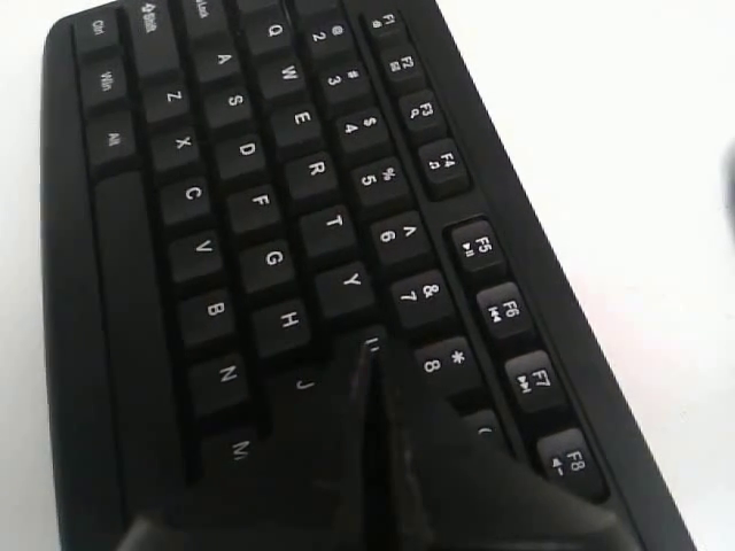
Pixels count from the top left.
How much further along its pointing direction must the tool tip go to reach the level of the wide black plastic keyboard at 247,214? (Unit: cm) 5.8 cm.
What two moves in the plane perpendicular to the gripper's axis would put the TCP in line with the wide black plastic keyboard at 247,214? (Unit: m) 0.036 m left; 0.027 m up.
